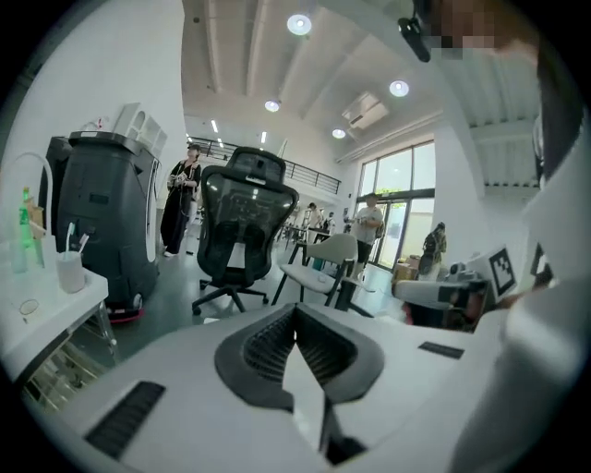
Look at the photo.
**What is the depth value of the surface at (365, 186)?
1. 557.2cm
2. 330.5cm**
1

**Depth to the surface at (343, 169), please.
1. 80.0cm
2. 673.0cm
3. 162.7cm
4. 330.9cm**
2

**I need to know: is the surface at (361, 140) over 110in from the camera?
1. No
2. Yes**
2

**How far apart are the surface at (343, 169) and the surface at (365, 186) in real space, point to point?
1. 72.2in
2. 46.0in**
1

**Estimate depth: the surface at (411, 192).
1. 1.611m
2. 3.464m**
2

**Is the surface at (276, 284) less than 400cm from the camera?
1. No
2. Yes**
2

